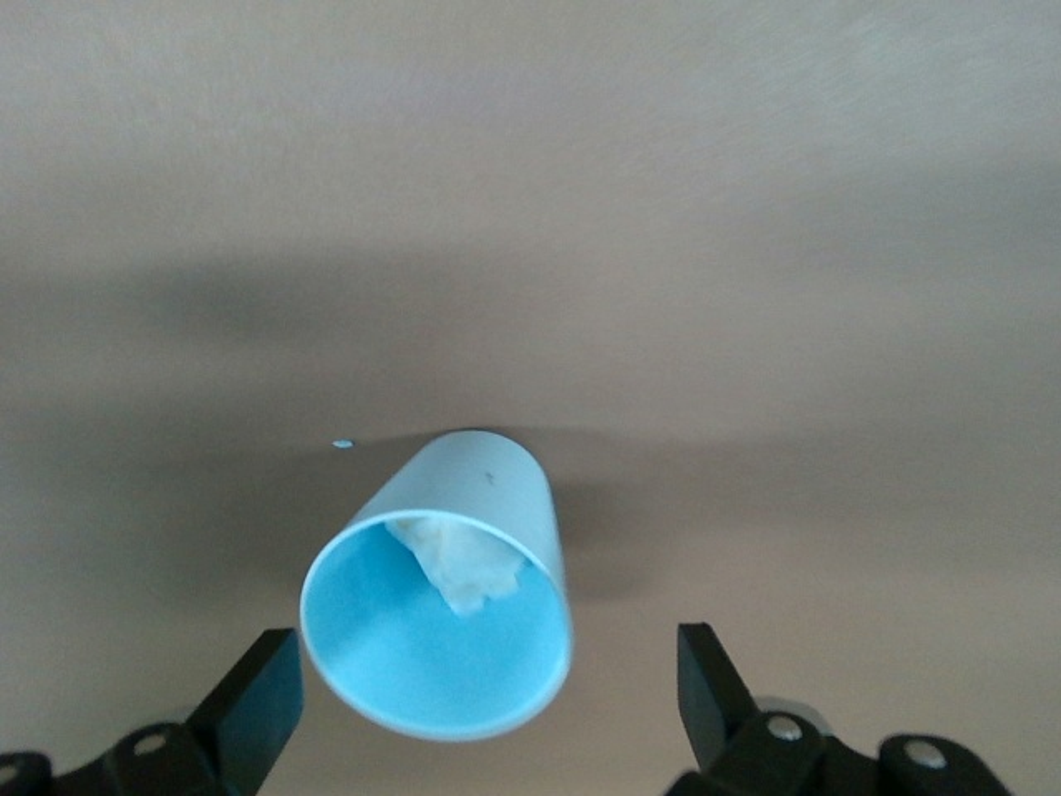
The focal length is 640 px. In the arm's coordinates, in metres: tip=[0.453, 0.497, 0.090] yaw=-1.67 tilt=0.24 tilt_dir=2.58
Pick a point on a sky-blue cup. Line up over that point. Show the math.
Sky-blue cup: pixel (433, 672)
Where the gripper would land: (514, 542)
Offset right in the image ≈ -0.023 m
Offset up in the image ≈ -0.032 m
Image right, in the arm's axes = (cos(yaw), sin(yaw)) = (cos(-1.67), sin(-1.67)) = (-0.099, -0.995)
Image up, in the arm's axes = (-sin(yaw), cos(yaw)) = (0.995, -0.099)
Move = offset right * image right + offset up * image up = -0.023 * (-0.099, -0.995) + (-0.032) * (0.995, -0.099) = (-0.030, 0.026) m
Goal = tip + move = (0.453, 0.497) + (-0.030, 0.026) = (0.423, 0.523) m
Length of the move = sqrt((-0.030)^2 + 0.026^2) = 0.040 m
Lined up before moving (within 0.02 m)? 0.040 >= 0.02, so no
